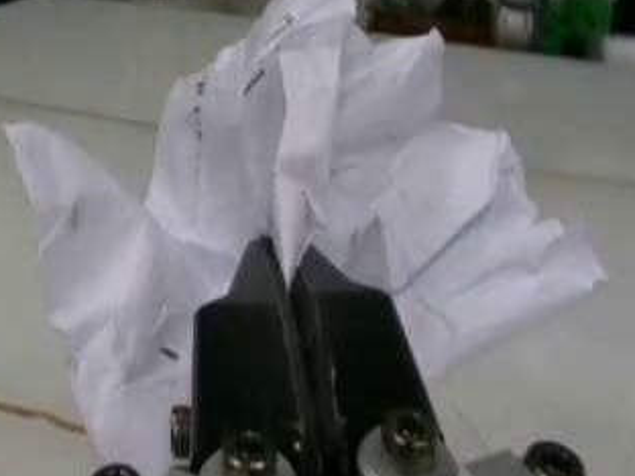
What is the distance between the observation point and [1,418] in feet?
0.878

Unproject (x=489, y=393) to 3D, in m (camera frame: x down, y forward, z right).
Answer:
(0.050, 0.294, 0.072)

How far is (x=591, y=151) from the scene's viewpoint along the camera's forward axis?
50.8 centimetres

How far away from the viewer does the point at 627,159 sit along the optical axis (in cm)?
50.0

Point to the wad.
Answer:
[279, 184]

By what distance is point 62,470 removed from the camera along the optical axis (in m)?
0.247

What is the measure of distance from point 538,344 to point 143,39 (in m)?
0.599

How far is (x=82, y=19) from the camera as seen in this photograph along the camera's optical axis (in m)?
0.869

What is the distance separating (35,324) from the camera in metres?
0.322

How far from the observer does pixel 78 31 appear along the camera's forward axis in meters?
0.812

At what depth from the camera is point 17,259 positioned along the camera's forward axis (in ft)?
1.221

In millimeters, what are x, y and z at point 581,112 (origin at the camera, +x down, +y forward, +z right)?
(-76, 575, 211)
